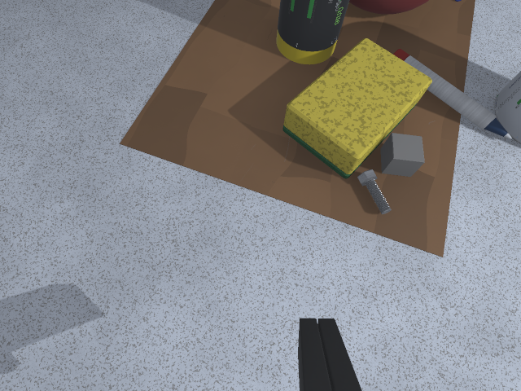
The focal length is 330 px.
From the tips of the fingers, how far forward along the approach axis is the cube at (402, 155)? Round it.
0.13 metres

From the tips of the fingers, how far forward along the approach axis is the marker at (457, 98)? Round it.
0.19 metres

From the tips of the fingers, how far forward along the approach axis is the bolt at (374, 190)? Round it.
0.13 metres

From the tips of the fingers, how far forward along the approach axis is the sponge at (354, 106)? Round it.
0.15 metres

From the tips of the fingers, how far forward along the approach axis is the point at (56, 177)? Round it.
0.13 metres

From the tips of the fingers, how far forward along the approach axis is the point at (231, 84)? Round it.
0.20 metres

